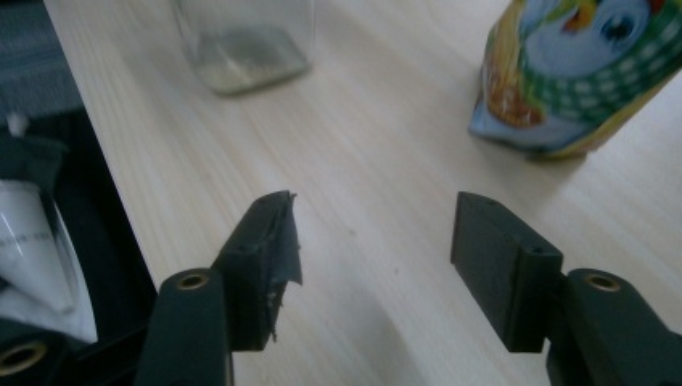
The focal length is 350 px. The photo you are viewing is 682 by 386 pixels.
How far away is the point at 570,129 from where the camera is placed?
0.16 meters

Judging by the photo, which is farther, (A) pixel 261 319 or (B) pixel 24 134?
(B) pixel 24 134

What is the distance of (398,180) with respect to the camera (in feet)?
0.59

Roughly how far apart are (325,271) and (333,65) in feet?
0.46

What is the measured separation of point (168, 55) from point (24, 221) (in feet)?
0.41

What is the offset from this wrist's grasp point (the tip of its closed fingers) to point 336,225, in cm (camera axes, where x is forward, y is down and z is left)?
(4.9, 0.9, 1.0)

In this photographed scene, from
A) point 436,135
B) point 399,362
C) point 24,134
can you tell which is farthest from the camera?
point 24,134

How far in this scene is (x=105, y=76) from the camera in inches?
8.16

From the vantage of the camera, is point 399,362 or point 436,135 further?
point 436,135

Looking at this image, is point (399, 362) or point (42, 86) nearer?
point (399, 362)

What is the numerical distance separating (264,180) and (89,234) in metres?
0.12

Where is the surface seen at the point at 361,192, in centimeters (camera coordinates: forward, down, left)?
(17.3, 0.0, -1.0)

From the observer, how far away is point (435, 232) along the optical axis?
16.4 cm

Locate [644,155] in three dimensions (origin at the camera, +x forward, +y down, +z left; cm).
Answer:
(20.5, -2.2, -18.0)

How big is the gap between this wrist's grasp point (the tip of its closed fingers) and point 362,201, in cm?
5.8

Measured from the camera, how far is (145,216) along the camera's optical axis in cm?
15.6

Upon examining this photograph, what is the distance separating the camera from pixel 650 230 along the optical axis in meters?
0.17

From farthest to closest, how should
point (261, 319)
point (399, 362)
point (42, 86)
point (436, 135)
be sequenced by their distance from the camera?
point (42, 86) > point (436, 135) > point (399, 362) > point (261, 319)

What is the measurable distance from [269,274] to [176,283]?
0.02 m

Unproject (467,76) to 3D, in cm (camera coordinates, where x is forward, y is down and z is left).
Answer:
(23.4, -7.8, -8.5)

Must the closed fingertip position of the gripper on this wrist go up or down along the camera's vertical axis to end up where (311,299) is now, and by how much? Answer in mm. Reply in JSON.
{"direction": "down", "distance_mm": 37}

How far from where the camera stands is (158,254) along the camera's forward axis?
146mm

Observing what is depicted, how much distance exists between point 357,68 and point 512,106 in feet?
0.33

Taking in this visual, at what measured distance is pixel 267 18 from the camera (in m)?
0.19

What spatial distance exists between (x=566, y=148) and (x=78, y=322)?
0.874 ft

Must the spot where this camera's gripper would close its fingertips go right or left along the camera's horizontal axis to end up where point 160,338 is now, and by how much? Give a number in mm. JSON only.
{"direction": "left", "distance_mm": 36}

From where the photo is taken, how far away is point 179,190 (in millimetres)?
165
